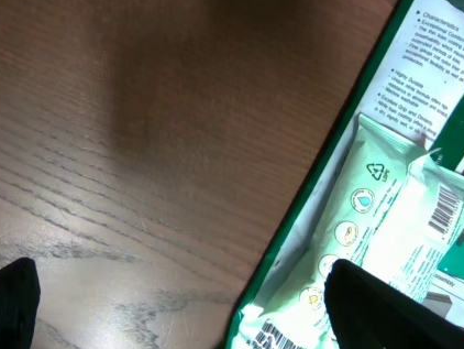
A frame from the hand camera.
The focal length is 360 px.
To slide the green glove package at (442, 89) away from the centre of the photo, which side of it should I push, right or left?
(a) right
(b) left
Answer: b
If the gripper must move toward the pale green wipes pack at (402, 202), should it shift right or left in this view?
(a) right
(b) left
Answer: a
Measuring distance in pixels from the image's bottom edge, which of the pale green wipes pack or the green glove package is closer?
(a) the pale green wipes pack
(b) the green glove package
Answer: a
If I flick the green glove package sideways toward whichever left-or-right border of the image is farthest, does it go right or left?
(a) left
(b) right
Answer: a
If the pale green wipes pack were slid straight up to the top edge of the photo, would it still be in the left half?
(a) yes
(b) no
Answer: b
